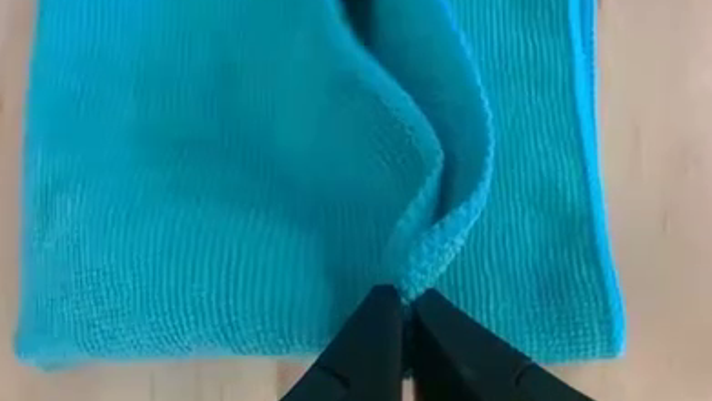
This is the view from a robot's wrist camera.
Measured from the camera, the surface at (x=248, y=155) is 16cm away.
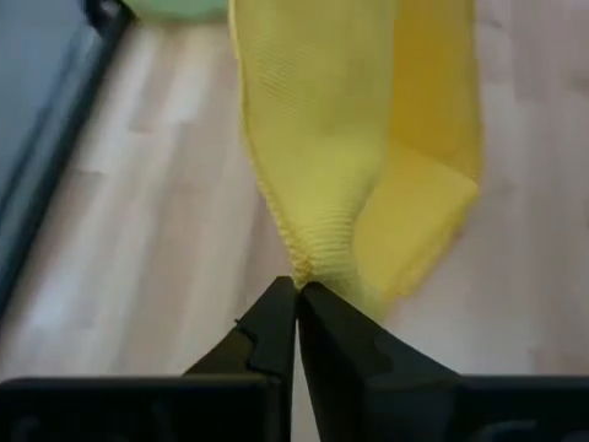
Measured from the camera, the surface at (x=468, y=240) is 33cm away.
